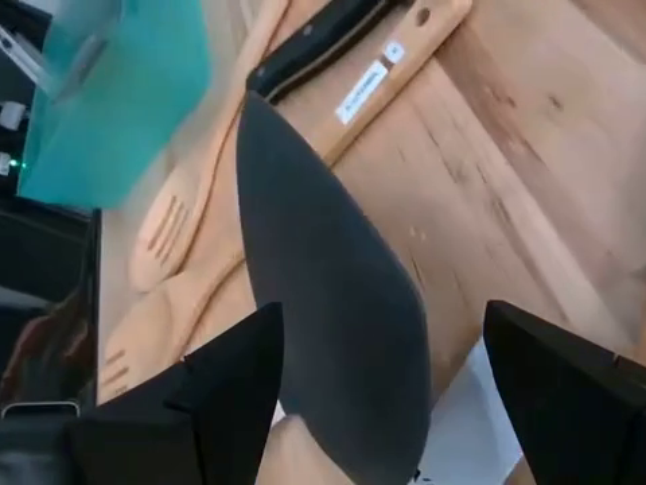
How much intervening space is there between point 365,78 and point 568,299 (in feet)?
0.403

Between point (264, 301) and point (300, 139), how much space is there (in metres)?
0.063

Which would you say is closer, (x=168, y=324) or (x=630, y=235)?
(x=630, y=235)

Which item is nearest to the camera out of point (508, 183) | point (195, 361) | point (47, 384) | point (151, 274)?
point (195, 361)

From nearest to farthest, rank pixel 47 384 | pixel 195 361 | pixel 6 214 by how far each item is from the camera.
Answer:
1. pixel 195 361
2. pixel 47 384
3. pixel 6 214

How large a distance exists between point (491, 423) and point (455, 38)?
0.455 ft

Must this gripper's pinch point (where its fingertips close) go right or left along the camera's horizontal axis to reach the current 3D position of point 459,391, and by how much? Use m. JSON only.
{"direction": "right", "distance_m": 0.022}

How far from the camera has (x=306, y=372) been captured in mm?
136

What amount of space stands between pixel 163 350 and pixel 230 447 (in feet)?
0.670

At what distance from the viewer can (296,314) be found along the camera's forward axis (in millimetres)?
133

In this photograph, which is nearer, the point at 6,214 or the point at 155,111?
the point at 155,111

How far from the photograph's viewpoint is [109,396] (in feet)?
0.965

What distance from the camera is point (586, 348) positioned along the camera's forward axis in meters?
0.075

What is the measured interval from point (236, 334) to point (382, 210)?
0.099 metres

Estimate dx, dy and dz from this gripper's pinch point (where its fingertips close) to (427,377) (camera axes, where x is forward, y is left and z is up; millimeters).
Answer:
(-21, -4, -9)

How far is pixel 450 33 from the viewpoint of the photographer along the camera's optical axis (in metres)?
0.166

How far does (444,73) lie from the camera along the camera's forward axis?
0.166 m

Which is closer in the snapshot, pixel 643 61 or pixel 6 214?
pixel 643 61

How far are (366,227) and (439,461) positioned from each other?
0.243ft

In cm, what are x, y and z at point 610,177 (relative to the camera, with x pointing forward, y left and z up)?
(11.4, -7.9, 1.8)

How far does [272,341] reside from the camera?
9.3cm

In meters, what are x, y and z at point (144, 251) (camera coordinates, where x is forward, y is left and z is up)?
(0.308, 0.123, -0.006)

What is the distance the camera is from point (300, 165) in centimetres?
11.7

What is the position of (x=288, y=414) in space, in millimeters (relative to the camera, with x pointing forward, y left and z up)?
(172, 13, -68)

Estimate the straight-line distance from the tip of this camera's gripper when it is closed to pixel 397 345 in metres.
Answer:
0.016

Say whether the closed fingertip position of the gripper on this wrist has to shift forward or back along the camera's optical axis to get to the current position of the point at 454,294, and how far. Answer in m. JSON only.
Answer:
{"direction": "forward", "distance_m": 0.031}

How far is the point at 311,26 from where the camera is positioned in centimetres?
21.3
